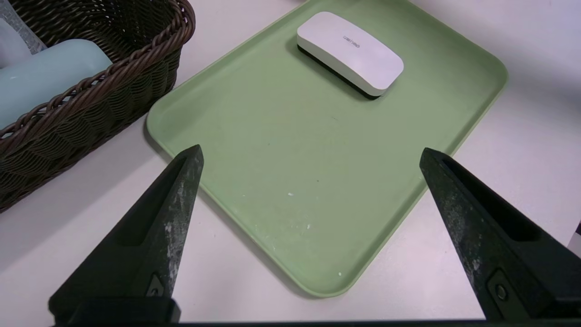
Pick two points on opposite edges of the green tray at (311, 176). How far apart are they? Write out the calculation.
Real size ≈ 26.9 cm
Edge pixels: (238, 47), (423, 191)
Size in pixels = √((423 - 238)² + (191 - 47)²) = 234 px
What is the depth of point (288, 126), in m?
0.323
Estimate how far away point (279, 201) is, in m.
0.287
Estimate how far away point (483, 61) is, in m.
0.385
